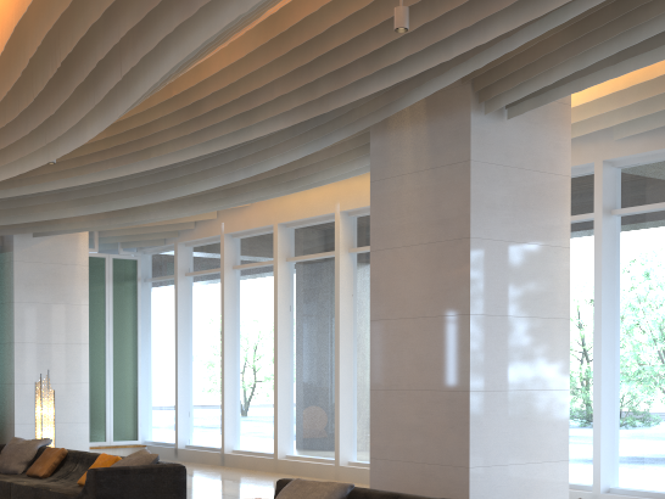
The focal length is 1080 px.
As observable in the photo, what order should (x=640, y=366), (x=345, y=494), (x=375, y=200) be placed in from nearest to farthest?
(x=345, y=494)
(x=375, y=200)
(x=640, y=366)

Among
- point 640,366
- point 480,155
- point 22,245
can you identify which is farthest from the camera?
point 22,245

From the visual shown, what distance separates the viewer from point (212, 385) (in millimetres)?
16746

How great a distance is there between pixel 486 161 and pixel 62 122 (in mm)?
3847

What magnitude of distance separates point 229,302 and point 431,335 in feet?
24.6

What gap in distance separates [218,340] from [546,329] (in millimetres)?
8158

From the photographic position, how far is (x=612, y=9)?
7.31 m

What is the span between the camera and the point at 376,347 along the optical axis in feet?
31.9

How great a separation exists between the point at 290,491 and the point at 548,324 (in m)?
3.12

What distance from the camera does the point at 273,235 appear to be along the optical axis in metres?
15.3

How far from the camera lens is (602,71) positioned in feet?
26.8

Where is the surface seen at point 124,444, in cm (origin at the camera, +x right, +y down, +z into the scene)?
(-349, 326, 1777)

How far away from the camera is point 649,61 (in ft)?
25.4

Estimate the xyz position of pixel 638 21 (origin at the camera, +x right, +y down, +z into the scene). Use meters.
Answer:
(1.91, -1.41, 7.13)

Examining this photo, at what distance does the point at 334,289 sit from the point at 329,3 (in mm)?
6983

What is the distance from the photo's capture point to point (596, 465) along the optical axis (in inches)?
421

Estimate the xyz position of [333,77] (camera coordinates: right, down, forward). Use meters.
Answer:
(0.00, -1.31, 8.63)

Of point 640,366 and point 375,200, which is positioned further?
point 640,366

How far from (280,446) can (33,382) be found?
4.23 m

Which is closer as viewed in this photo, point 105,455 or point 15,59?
point 15,59

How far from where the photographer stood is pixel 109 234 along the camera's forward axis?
17887 millimetres

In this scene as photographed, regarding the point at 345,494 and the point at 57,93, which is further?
the point at 57,93

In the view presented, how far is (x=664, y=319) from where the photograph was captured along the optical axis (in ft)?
34.5
